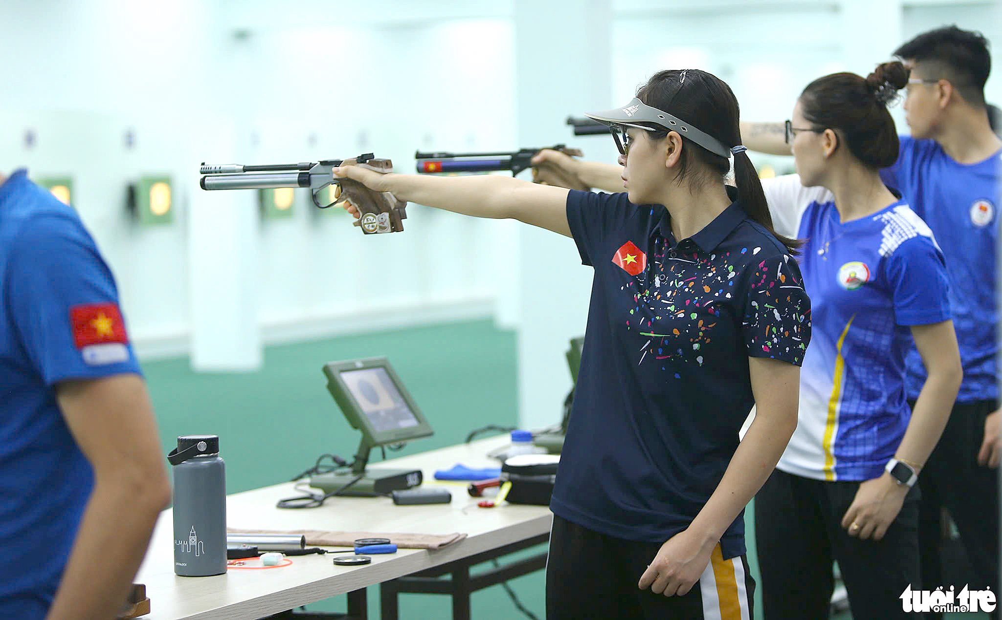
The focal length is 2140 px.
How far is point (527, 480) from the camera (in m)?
4.97
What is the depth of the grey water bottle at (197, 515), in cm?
394.3
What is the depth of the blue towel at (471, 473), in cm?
555.5
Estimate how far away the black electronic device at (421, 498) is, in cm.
507.4
